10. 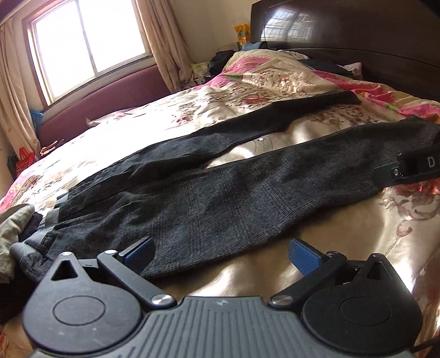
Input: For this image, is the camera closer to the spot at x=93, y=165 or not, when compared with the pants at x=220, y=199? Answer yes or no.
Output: No.
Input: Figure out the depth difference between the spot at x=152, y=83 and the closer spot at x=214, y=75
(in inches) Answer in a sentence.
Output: Subtracting the depth of the spot at x=214, y=75 from that of the spot at x=152, y=83 gives 17.9 inches.
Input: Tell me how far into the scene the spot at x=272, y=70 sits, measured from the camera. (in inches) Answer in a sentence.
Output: The spot at x=272, y=70 lies at roughly 29.1 inches from the camera.
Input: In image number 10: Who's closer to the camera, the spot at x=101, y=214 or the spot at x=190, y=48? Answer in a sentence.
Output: The nearer to the camera, of the spot at x=101, y=214 and the spot at x=190, y=48, is the spot at x=101, y=214.
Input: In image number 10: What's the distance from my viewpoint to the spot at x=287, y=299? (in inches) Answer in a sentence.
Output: The depth of the spot at x=287, y=299 is 2.4 inches.
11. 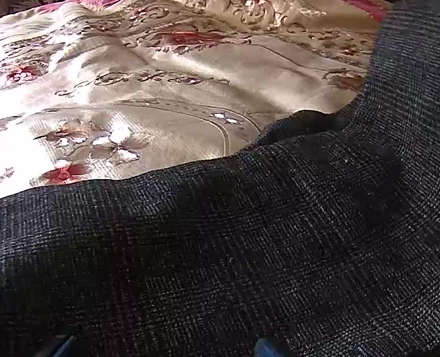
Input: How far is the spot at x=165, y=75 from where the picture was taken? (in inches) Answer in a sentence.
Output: In camera coordinates, the spot at x=165, y=75 has a depth of 21.0 inches.
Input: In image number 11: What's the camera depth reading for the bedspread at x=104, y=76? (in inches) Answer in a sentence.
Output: The range from the camera to the bedspread at x=104, y=76 is 21.3 inches.
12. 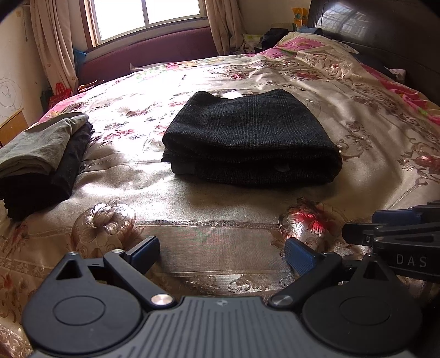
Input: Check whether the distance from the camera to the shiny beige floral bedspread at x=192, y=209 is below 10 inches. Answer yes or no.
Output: Yes.
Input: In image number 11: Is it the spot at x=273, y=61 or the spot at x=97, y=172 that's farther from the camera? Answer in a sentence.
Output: Between the spot at x=273, y=61 and the spot at x=97, y=172, the one lying at greater depth is the spot at x=273, y=61.
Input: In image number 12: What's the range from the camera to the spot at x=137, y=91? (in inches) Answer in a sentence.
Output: The distance between the lens and the spot at x=137, y=91 is 26.9 inches.
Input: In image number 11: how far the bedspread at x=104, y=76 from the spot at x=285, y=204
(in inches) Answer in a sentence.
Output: The 3D distance between the bedspread at x=104, y=76 and the spot at x=285, y=204 comes to 15.6 inches.
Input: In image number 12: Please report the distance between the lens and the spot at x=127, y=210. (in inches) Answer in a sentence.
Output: The spot at x=127, y=210 is at a depth of 7.5 inches.
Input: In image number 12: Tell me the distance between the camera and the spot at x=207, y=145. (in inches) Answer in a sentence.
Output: Seen from the camera, the spot at x=207, y=145 lies at a depth of 9.0 inches.
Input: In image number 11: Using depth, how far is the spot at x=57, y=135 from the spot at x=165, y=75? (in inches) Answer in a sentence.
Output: A string stretched from the spot at x=57, y=135 to the spot at x=165, y=75 would measure 7.9 inches.
